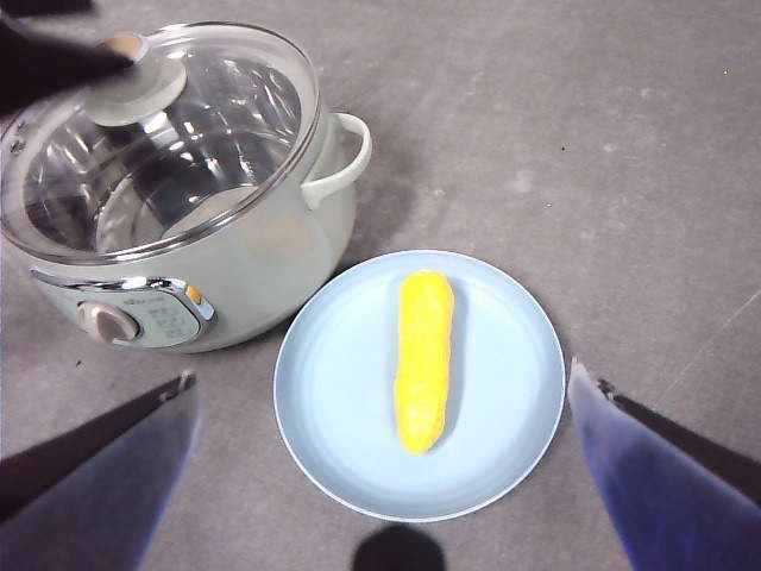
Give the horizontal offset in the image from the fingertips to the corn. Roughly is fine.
1 in right
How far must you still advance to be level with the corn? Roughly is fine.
8 in
